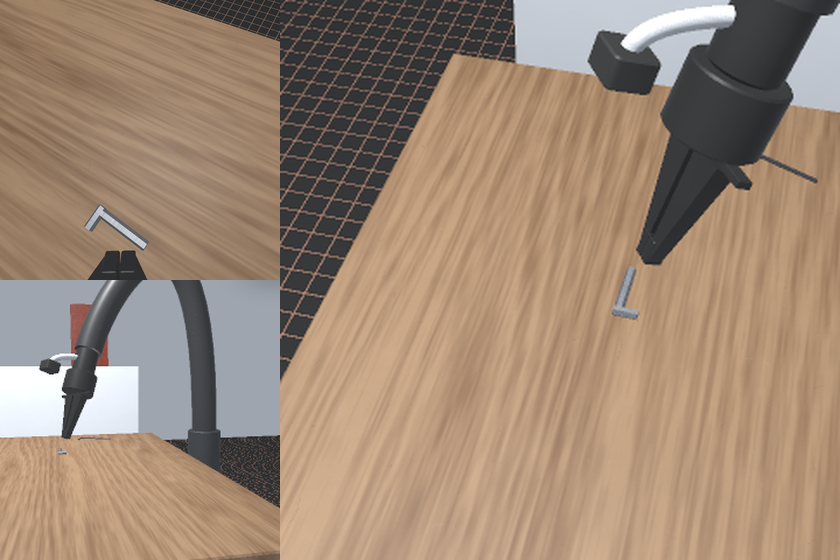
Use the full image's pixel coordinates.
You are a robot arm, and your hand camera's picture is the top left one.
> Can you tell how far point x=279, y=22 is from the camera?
112.7 centimetres
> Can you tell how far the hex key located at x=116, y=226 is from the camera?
16.3 centimetres
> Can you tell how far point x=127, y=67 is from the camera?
22.1 centimetres
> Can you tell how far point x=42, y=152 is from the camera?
19.8 centimetres
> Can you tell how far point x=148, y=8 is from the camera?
24.7 centimetres
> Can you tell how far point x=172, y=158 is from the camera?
18.3 centimetres
